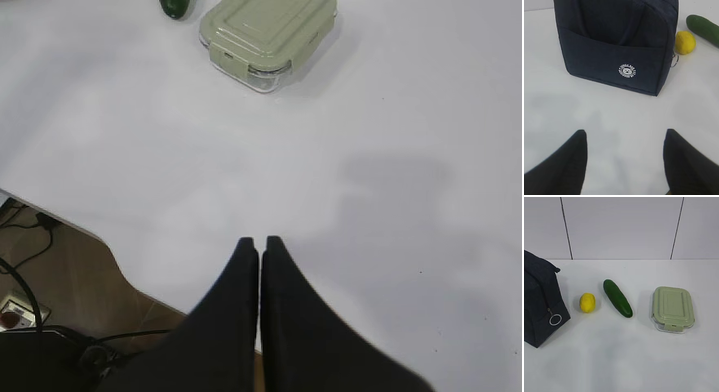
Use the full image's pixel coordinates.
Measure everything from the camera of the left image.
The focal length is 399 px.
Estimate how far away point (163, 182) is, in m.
0.365
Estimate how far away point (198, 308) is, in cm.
8.1
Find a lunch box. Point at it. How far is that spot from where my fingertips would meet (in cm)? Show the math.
Where the fingertips would meet: pixel (258, 264), depth ≈ 12.1 cm
Lunch box: pixel (269, 34), depth ≈ 38.2 cm
Forward = object depth − fingertip depth = 38.2 − 12.1 = 26.1 cm
Right of the fingertips ≈ 0.8 cm
Down from the fingertips ≈ -16.4 cm
Straight-line distance = √(forward² + right² + down²) = √(26.1² + 0.8² + (-16.4)²) = 30.8 cm
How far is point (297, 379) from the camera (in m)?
0.057
